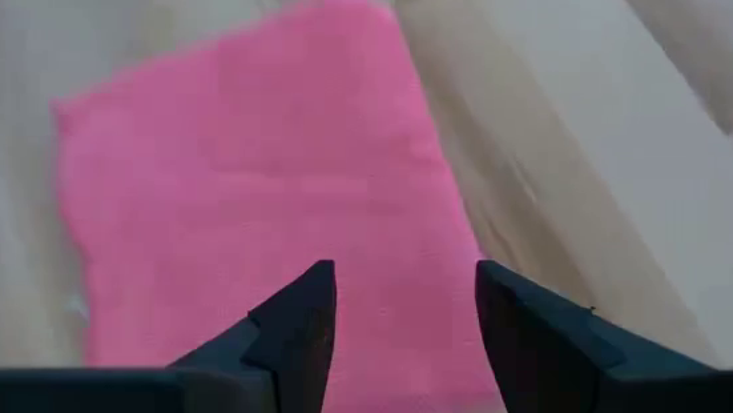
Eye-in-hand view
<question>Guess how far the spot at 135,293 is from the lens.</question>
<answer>15.7 centimeters</answer>
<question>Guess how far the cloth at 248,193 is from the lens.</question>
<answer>15.6 centimeters</answer>
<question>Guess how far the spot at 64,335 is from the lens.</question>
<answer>16.2 centimeters</answer>
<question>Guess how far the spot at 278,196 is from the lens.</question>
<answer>15.4 centimeters</answer>
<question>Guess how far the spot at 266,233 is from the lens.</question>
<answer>15.2 centimeters</answer>
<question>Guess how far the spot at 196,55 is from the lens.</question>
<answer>17.1 centimeters</answer>
